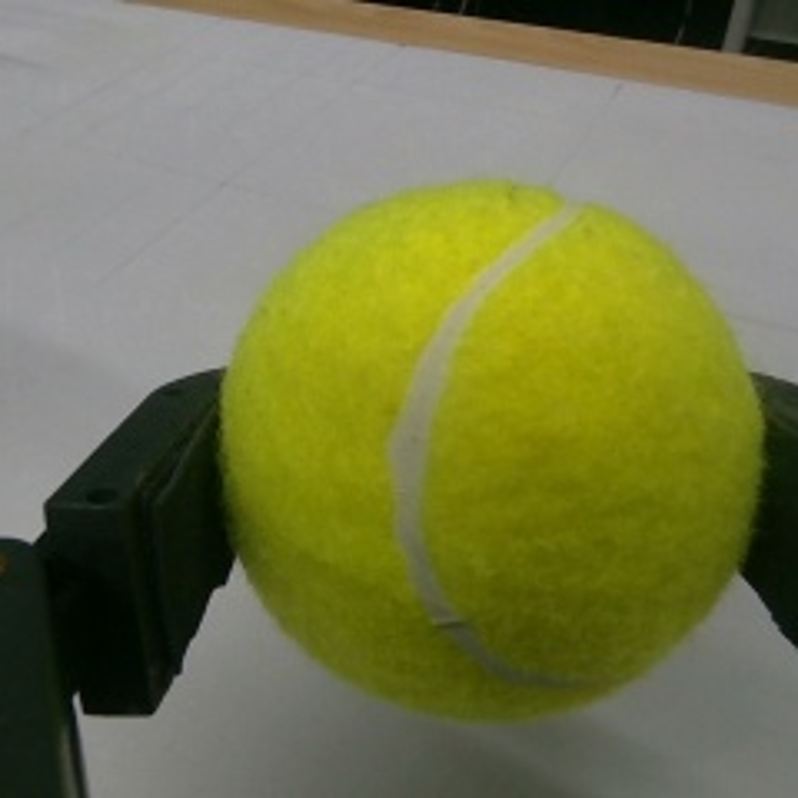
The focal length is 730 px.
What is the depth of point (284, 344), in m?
0.06
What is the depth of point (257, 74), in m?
0.36
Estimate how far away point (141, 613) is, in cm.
6.5
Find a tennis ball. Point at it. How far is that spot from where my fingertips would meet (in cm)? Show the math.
Where the fingertips would meet: at (474, 441), depth: about 11.2 cm
Tennis ball: at (490, 443), depth: about 5.3 cm
Ahead = object depth - fingertip depth = 5.3 - 11.2 = -5.9 cm
Right of the fingertips: about -0.3 cm
Down from the fingertips: about -0.3 cm
Distance = sqrt(ahead^2 + right^2 + down^2) = sqrt((-5.9)^2 + (-0.3)^2 + (-0.3)^2) = 5.9 cm
